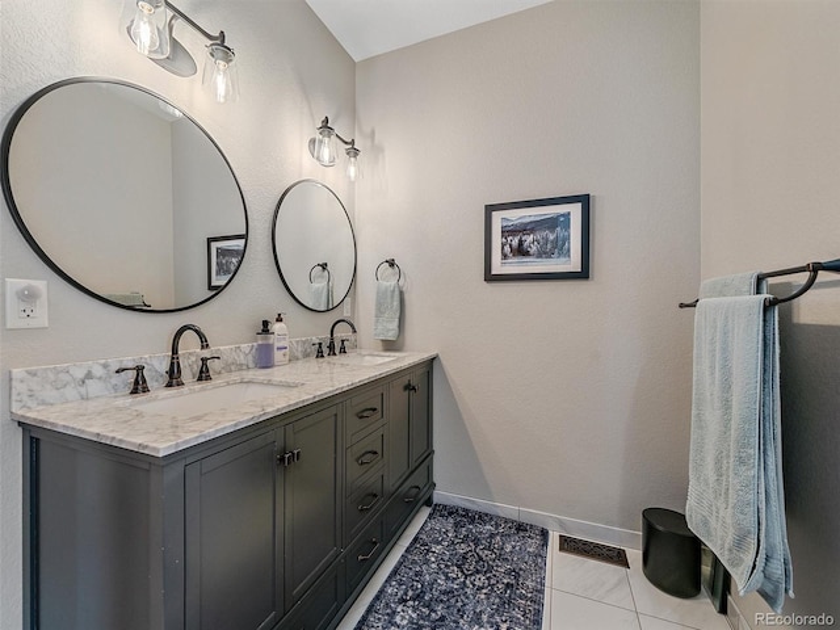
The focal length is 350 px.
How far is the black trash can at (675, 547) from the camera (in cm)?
150.4
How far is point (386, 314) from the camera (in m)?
2.213
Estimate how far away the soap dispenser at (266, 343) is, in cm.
160.6
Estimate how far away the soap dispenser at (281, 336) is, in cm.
170.0
